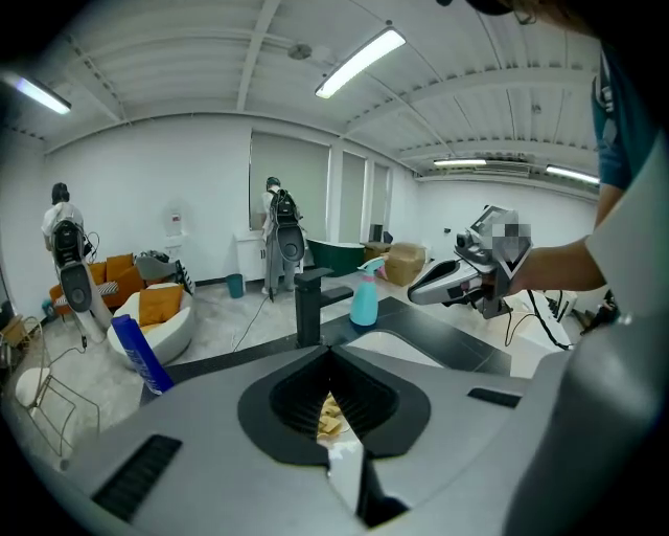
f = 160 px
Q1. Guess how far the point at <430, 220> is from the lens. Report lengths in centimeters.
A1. 459.7cm or so.

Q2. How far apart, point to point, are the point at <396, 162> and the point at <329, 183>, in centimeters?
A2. Looks like 236.2cm.

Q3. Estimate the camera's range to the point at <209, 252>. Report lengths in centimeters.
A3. Roughly 220.7cm from the viewpoint.

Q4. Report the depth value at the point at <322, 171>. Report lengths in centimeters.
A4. I'd say 301.1cm.

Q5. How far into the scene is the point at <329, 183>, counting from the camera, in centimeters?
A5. Estimated at 314.6cm.

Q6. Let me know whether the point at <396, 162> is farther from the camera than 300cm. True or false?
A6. True.

